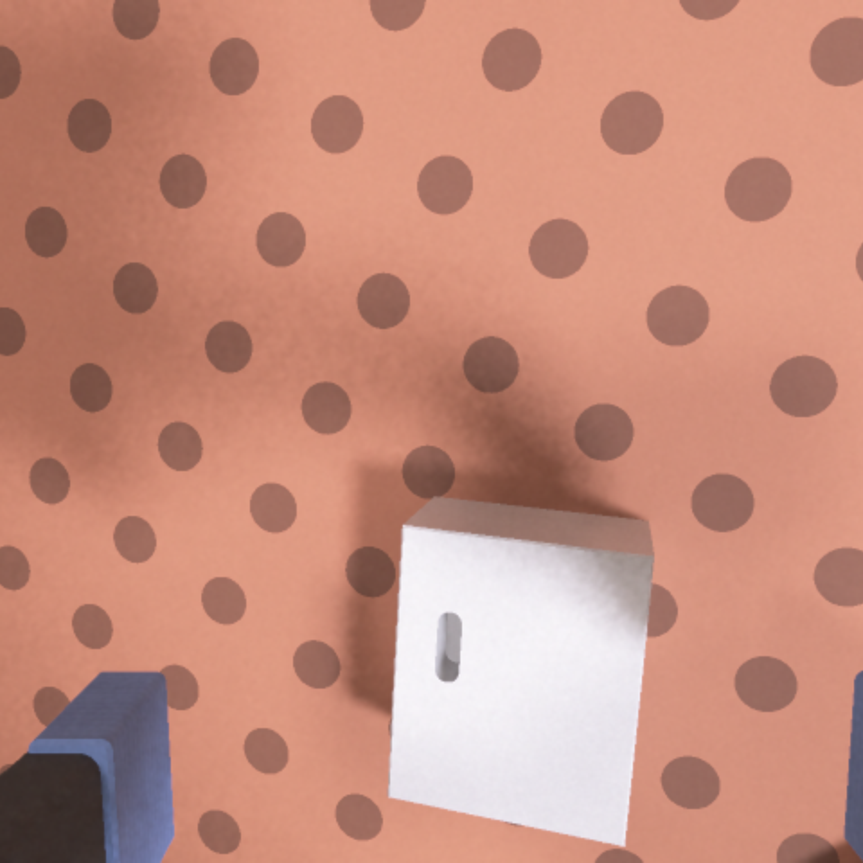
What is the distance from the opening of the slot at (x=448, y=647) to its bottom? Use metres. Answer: 0.011 meters
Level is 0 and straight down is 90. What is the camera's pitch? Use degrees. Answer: 75 degrees
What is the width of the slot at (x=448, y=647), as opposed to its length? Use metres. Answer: 0.005 meters
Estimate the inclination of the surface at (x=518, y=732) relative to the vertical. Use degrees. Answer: 90 degrees
